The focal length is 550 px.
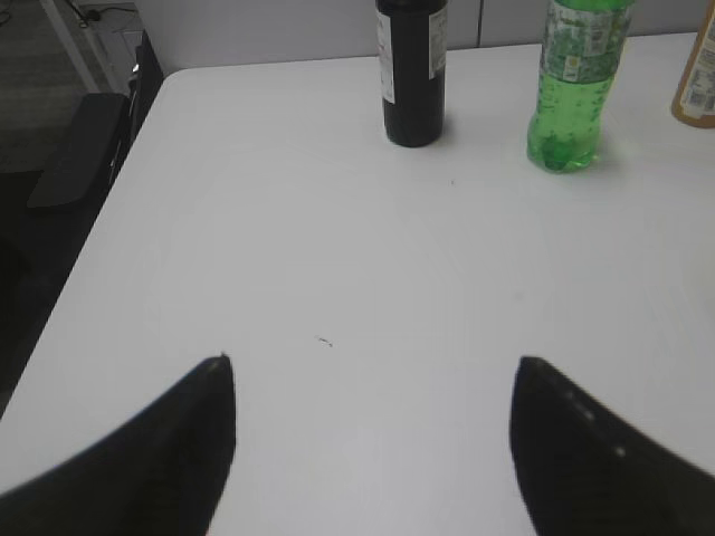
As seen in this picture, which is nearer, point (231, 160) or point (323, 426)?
point (323, 426)

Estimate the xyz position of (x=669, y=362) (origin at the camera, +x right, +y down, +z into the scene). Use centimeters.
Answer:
(20.4, 7.3, 36.5)

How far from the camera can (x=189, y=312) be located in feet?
1.40

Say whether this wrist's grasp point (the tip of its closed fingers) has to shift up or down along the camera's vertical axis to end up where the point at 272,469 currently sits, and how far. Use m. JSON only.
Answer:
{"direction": "down", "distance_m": 0.103}

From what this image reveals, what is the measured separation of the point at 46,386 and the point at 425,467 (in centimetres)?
26.8

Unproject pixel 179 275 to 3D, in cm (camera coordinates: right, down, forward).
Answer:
(-15.0, 2.0, 45.3)

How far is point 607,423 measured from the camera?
9.0 centimetres

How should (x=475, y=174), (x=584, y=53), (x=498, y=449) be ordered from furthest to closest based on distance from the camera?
1. (x=475, y=174)
2. (x=584, y=53)
3. (x=498, y=449)

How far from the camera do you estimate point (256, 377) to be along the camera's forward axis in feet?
1.26

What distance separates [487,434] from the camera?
34.5 cm

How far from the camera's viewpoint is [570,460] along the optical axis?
0.09m

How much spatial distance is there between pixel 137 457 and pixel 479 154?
49.0 centimetres

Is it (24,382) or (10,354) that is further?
(10,354)

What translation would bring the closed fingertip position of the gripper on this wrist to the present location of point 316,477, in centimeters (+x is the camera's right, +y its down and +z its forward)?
(-2.9, 10.6, 21.6)

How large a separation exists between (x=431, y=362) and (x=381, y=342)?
0.129 ft

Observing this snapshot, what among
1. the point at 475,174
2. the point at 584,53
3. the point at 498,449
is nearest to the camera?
the point at 498,449

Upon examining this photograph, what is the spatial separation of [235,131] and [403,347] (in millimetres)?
322

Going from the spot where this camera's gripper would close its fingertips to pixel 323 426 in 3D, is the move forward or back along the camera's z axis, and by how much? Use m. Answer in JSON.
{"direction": "forward", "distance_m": 0.238}

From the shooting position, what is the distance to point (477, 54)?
2.148ft

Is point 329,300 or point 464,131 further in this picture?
point 464,131

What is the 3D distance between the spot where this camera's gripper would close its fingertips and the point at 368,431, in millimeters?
247

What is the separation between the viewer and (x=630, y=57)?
0.62 meters

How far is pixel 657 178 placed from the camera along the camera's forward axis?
1.590ft

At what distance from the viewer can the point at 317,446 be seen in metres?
0.35

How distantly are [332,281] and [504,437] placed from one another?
173 millimetres

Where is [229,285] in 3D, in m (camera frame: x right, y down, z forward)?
(-0.106, 0.027, 0.443)

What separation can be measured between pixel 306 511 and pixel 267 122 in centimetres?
40.4
